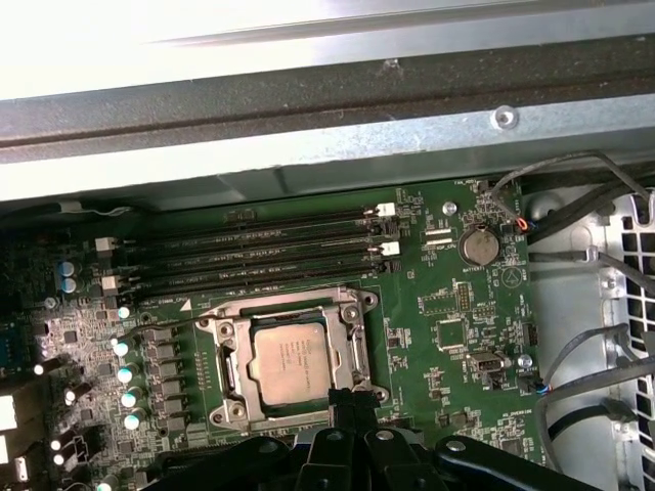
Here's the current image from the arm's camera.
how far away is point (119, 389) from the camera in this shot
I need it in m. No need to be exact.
0.23
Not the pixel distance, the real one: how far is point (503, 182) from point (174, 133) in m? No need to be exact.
0.18
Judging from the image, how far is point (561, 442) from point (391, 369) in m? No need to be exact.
0.12
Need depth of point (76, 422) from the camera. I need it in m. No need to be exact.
0.23
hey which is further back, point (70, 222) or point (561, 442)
point (561, 442)
